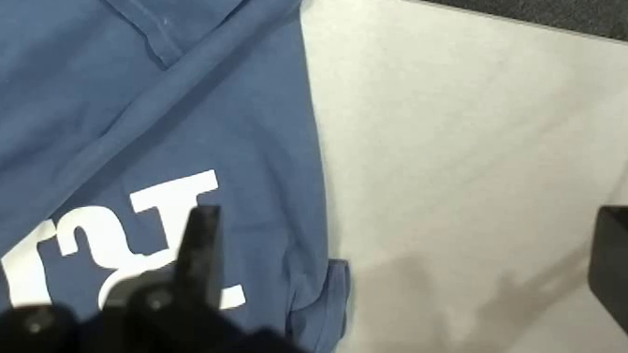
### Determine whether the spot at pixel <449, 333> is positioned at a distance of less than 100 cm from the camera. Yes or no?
Yes.

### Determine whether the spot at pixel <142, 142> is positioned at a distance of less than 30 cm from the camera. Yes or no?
No.

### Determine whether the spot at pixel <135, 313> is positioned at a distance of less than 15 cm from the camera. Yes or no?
Yes.

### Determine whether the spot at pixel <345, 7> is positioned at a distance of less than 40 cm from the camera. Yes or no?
No.

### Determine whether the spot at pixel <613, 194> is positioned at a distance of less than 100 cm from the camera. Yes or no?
Yes.

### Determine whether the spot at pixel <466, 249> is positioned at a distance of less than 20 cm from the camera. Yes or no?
No.

